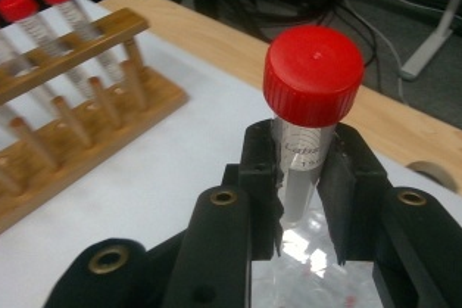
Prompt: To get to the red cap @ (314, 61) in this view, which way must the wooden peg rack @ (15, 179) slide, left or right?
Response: Right

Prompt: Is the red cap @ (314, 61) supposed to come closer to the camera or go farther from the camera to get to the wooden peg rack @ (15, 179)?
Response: Farther

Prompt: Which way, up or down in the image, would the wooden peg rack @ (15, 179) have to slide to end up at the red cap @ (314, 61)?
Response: Up

